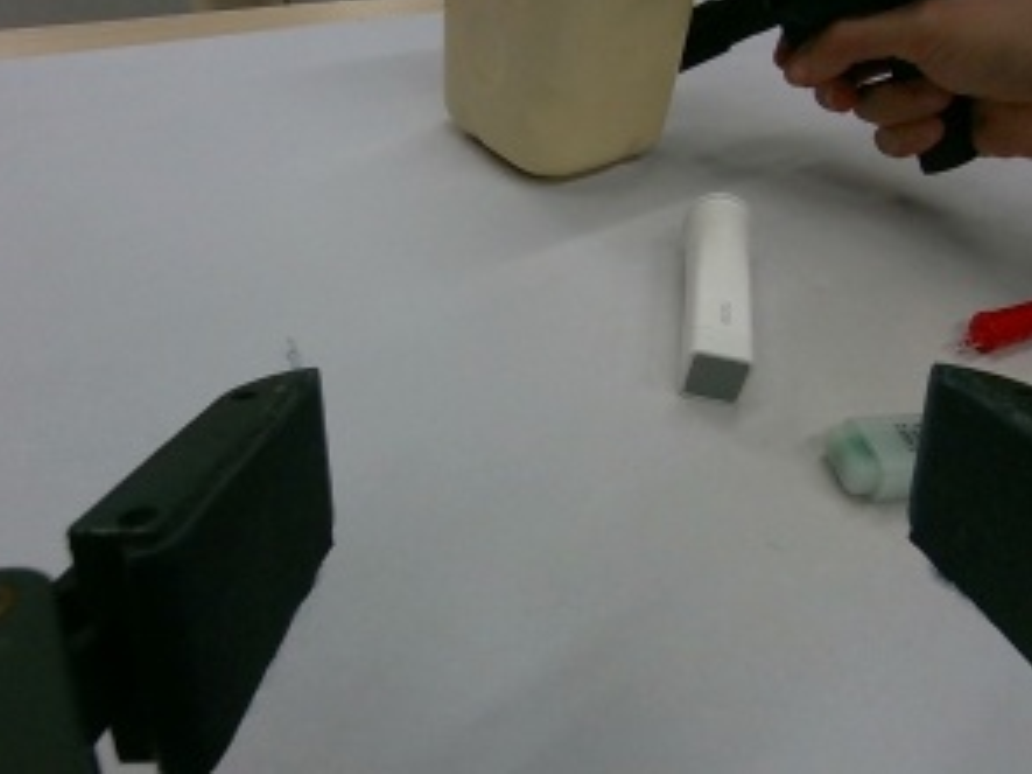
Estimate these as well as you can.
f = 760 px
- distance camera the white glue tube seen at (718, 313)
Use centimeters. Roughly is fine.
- About 24 centimeters.
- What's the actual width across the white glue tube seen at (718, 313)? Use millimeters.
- About 20 millimeters.
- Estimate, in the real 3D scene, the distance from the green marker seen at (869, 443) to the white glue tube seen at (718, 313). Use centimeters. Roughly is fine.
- About 6 centimeters.
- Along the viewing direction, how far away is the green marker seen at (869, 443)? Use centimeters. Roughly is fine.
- About 21 centimeters.
